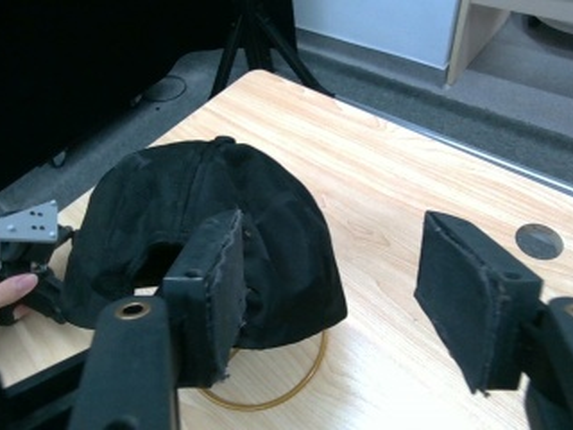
est. distance the surface at [461, 51] to the surface at [183, 40] ... 1208 mm.
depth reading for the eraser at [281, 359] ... Not visible.
cap pixel ... [188, 215]
farther from lens, the surface at [393, 248] or the surface at [246, 389] ... The surface at [393, 248].
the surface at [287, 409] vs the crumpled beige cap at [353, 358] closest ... Not found.
